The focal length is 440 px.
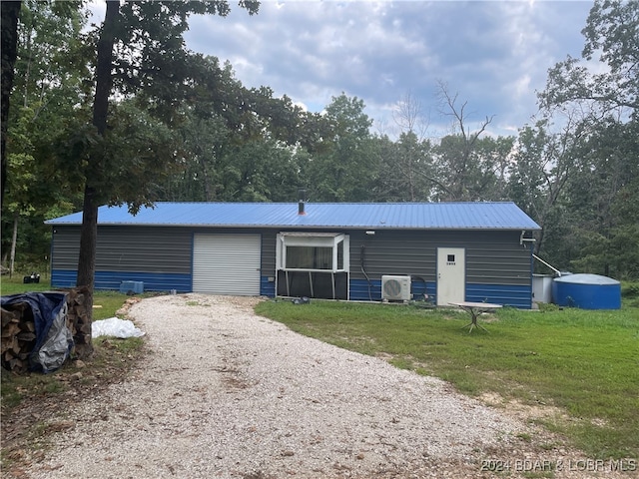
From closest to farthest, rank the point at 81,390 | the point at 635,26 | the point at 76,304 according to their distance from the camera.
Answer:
the point at 81,390 < the point at 76,304 < the point at 635,26

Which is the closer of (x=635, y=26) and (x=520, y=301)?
(x=520, y=301)

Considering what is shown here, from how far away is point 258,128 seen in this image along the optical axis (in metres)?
6.74

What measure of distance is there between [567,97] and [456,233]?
1384 cm

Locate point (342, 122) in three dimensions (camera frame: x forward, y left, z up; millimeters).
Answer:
(6590, -351, 1756)

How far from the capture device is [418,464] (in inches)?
123

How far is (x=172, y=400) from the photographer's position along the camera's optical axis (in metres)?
4.32

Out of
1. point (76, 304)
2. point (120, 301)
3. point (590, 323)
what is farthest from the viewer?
point (120, 301)

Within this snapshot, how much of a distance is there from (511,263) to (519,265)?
215 mm

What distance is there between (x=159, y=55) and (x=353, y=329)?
19.0ft

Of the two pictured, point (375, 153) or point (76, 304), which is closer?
point (76, 304)

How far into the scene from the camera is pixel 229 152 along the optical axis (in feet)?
104

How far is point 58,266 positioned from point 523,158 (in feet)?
93.3

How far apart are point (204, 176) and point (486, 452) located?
28.7 metres

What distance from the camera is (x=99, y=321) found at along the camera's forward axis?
758 cm

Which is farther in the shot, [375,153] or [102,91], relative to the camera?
[375,153]

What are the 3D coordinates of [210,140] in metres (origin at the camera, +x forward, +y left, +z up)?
(29.83, 7.41, 6.73)

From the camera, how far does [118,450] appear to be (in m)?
3.21

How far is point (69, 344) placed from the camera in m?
5.34

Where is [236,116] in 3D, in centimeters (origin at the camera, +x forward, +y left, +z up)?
(662, 125, 185)

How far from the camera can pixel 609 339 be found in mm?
7965

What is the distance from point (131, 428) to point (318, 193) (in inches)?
1124

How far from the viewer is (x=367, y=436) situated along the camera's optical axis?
3.53 m
